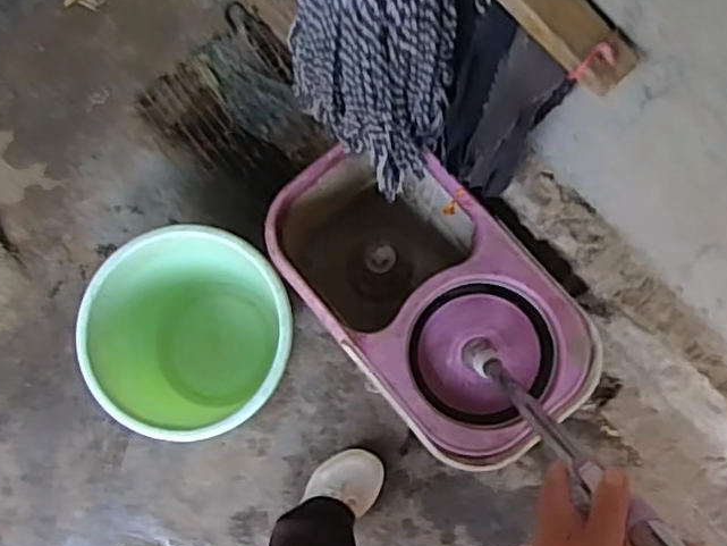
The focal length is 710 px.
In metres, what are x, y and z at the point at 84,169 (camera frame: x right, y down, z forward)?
(-0.485, -0.179, 1.208)

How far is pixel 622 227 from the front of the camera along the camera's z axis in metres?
0.87

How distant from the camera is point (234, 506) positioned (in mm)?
1132

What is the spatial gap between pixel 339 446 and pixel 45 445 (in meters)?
0.50

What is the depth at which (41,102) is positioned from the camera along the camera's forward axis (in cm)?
122.8

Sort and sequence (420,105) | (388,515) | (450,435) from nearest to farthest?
(420,105) → (450,435) → (388,515)

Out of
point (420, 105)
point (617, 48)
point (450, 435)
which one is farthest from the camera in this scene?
point (450, 435)

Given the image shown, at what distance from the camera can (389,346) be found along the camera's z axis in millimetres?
912

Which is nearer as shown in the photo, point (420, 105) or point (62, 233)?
point (420, 105)

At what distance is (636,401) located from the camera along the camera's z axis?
1.12 meters

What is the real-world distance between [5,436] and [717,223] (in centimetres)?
108.6

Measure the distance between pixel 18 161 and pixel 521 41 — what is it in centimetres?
96.0

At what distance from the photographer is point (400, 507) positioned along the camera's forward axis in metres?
1.13

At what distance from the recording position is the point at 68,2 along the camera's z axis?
4.050ft

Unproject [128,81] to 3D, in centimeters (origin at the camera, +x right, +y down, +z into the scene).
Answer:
(-42.1, -34.3, 125.9)

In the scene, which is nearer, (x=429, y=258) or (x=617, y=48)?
(x=617, y=48)

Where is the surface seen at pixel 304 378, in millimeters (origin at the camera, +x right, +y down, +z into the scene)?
(-98, 175, 1164)

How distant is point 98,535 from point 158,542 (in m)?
0.10

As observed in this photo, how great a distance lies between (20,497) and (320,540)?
544mm

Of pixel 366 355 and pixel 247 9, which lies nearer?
pixel 366 355

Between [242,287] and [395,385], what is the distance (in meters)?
0.36

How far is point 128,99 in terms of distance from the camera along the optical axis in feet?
4.08

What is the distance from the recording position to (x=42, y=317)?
46.39 inches
